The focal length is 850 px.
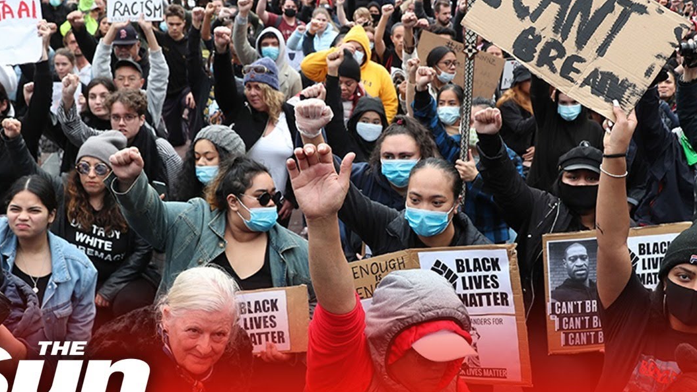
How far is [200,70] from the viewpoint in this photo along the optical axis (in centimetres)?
761

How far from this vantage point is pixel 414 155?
4642mm

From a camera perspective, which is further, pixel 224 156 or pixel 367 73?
pixel 367 73

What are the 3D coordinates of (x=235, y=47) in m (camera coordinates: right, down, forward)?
(-1.10, -1.46, 8.33)

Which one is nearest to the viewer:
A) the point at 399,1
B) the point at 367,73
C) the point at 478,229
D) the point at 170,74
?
the point at 478,229

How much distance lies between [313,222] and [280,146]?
359 centimetres

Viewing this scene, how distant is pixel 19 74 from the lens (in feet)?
27.8

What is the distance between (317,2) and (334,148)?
915cm

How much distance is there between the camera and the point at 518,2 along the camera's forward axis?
345cm

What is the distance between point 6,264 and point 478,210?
7.93 feet

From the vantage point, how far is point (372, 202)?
4185 millimetres

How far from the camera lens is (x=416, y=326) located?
2.28 metres

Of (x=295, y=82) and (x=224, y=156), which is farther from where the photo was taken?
(x=295, y=82)

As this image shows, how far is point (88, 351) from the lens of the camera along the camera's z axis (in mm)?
3148

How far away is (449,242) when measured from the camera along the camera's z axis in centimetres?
398

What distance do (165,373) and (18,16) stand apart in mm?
4519

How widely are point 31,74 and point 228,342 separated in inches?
227

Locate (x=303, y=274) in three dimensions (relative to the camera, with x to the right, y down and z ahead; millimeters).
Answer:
(-202, 354, 3871)

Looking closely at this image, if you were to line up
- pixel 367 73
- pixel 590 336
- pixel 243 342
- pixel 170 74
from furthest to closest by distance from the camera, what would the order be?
pixel 170 74, pixel 367 73, pixel 590 336, pixel 243 342

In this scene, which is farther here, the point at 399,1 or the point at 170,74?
the point at 399,1

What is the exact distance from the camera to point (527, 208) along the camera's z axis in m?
4.14

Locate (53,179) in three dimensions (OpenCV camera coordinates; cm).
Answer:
(-162, -9, 465)

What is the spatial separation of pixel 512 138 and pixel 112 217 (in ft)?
10.1
